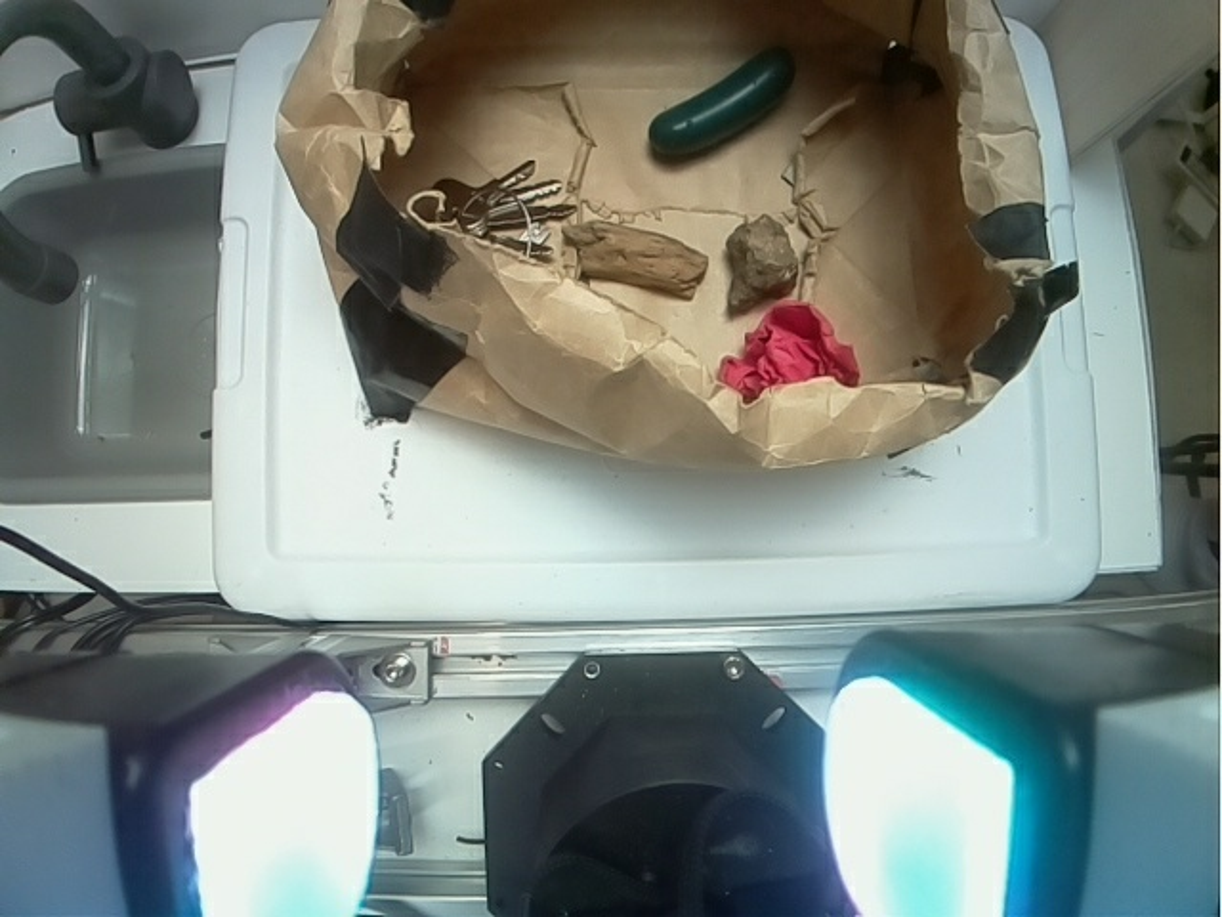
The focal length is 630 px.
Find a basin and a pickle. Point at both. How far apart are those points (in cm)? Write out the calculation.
Basin: at (115, 363), depth ≈ 29.5 cm
Pickle: at (722, 106), depth ≈ 28.0 cm
Difference in the image plane ≈ 31.4 cm
Depth difference = 29.5 - 28.0 = 1.5 cm
Total distance = sqrt(difference in the image plane^2 + depth difference^2) = sqrt(31.4^2 + 1.5^2) = 31.4 cm
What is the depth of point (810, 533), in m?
0.28
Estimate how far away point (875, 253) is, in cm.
28.8
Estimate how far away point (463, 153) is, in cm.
29.3
